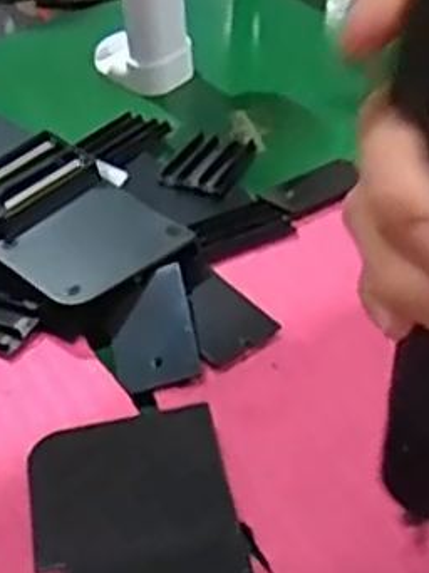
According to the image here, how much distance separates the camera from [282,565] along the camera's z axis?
0.35 m

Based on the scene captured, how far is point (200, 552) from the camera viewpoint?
32.7 centimetres

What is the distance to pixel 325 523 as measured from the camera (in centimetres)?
36.6

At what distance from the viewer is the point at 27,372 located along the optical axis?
423 millimetres

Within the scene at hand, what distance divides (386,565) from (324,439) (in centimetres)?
6.0

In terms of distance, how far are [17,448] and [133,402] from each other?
0.165 feet

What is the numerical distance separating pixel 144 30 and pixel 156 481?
310 millimetres

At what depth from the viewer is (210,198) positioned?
50.9cm

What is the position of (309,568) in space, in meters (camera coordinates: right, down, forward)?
(0.033, 0.100, 0.351)

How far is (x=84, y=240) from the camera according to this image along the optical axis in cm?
44.7

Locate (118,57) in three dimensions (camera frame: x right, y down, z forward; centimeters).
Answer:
(-6.0, -14.1, 61.1)

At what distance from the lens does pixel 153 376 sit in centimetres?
41.4

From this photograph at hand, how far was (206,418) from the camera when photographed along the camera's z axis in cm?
38.1

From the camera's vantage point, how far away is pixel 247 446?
0.39 metres

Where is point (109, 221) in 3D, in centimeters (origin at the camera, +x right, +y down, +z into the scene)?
(-4.9, -3.0, 45.7)

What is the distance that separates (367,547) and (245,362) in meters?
0.10

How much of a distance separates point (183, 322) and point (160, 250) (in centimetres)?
3.8
